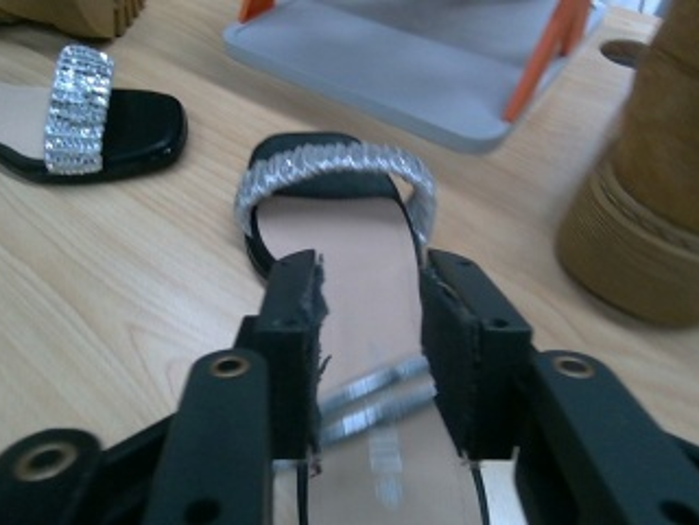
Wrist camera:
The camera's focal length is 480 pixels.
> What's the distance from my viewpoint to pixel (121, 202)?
11 in
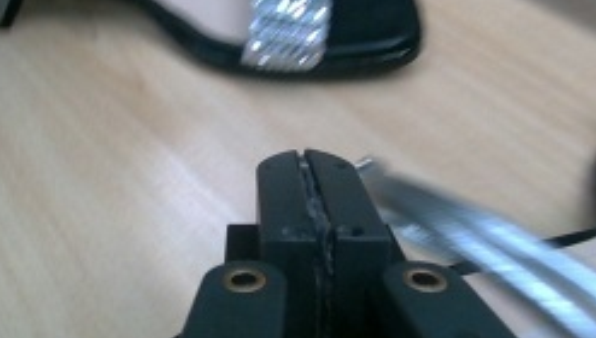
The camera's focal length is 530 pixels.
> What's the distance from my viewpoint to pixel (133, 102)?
8 in
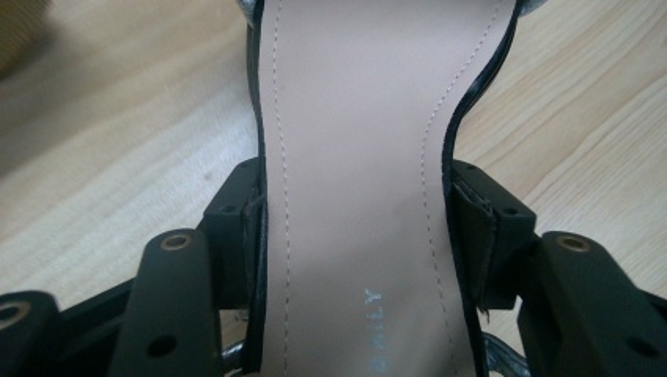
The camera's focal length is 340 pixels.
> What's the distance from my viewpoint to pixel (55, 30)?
5 in
